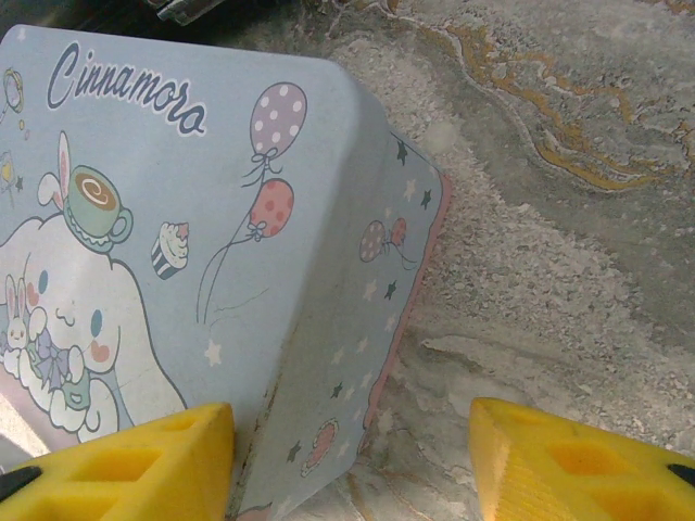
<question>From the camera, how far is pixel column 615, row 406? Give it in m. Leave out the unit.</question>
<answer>0.122</answer>
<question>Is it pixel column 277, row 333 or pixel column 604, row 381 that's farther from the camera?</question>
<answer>pixel column 604, row 381</answer>
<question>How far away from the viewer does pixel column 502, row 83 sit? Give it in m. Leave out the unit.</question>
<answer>0.144</answer>
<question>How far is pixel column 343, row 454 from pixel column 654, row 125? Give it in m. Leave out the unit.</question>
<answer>0.142</answer>
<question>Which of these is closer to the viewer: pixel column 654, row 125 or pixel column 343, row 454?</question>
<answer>pixel column 654, row 125</answer>
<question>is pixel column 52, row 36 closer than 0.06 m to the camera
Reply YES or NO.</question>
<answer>NO</answer>
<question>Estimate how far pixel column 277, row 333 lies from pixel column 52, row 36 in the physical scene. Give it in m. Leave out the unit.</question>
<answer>0.132</answer>
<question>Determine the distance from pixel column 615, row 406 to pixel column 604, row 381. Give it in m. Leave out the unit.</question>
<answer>0.007</answer>
